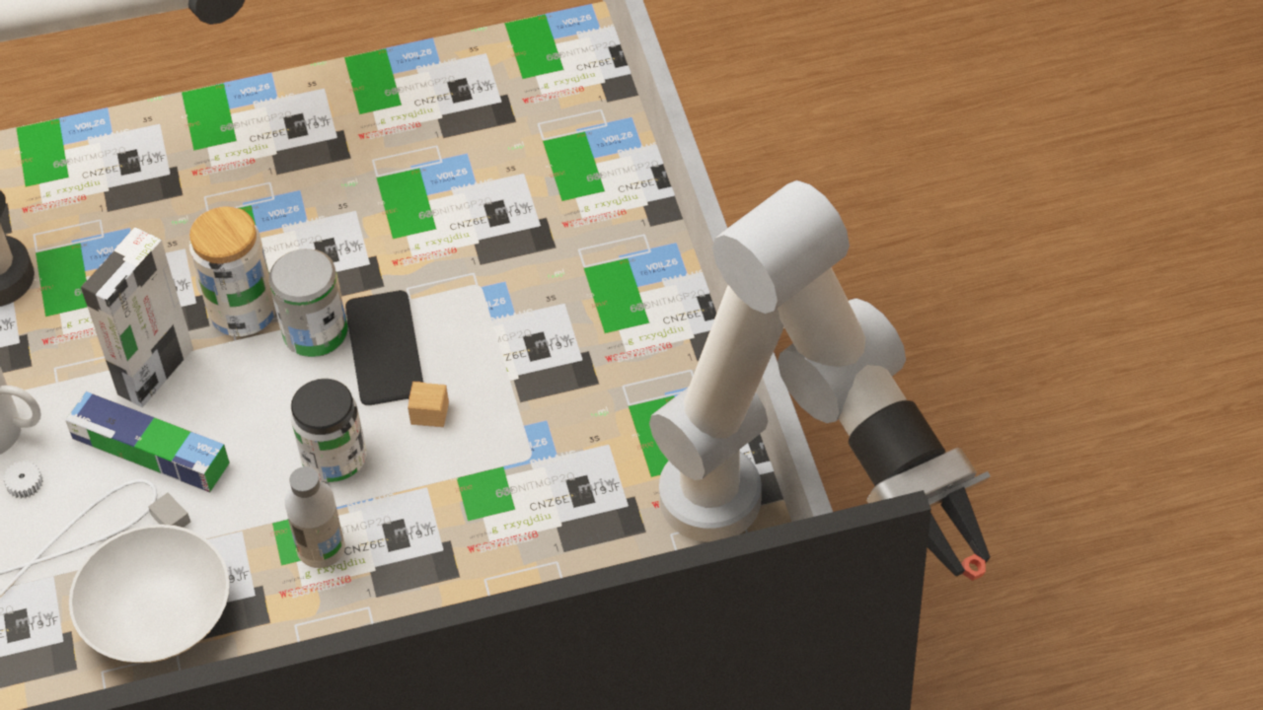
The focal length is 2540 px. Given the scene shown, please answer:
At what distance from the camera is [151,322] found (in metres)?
2.76

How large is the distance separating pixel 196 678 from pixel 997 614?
1603mm

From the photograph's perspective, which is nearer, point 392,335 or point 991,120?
point 392,335

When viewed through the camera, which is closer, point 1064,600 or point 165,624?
point 165,624

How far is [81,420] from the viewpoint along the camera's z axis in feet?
9.07

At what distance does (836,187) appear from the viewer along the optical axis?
3.88 metres

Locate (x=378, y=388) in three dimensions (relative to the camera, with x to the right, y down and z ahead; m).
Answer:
(-0.280, 0.037, 2.814)

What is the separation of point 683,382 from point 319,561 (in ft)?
1.48

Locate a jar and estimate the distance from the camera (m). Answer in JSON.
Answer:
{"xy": [232, 271], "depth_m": 2.776}

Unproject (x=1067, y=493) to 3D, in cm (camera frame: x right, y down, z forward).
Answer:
(60.5, 19.3, 353.3)

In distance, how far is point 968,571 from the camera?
231.9 centimetres

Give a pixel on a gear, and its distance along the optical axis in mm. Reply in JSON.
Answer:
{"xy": [23, 479], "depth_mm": 2750}

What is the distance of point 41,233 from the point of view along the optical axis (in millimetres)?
2977

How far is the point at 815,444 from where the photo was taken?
11.807ft

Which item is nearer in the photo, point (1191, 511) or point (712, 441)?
point (712, 441)

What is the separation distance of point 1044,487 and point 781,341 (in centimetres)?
44.3

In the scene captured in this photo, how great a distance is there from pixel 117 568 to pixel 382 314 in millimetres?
426

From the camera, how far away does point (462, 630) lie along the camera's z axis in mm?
2093

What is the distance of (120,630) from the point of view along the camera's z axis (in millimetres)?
2644
